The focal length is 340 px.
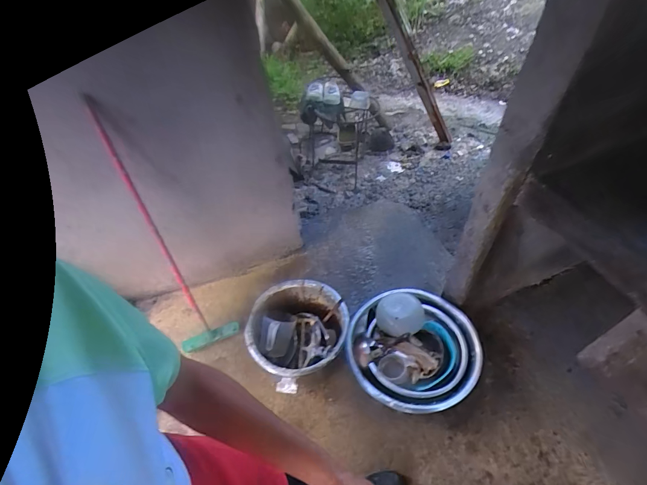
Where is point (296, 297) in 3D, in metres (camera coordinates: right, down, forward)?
(-0.104, 0.212, 1.301)

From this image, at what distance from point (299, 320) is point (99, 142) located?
0.915 metres

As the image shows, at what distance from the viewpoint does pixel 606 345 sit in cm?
83.1

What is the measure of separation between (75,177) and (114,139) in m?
0.210

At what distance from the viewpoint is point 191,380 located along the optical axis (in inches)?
16.17

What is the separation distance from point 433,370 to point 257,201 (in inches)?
40.29

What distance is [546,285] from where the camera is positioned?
1.352 meters

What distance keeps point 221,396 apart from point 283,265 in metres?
1.319

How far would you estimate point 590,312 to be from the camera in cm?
121.6

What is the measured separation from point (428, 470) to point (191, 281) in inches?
48.15

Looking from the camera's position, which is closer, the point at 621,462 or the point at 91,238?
the point at 621,462

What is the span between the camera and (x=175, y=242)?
1.466 metres

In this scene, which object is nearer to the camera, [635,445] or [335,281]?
[635,445]

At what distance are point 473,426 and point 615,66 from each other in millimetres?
1073

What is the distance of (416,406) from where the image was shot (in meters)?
1.073

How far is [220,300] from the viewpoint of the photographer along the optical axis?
163.8cm

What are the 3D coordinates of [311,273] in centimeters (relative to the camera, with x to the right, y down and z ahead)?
(-6.2, 15.6, 168.8)

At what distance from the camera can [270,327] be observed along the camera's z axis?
3.836ft

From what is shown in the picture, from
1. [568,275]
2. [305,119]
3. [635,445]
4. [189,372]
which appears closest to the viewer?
[189,372]

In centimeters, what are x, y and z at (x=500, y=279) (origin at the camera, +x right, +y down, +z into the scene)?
(65.9, 13.8, 125.2)

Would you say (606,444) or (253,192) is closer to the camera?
(606,444)

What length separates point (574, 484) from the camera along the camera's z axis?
990 millimetres

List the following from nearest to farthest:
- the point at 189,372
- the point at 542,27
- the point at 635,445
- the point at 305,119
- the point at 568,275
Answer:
the point at 189,372 < the point at 542,27 < the point at 635,445 < the point at 568,275 < the point at 305,119
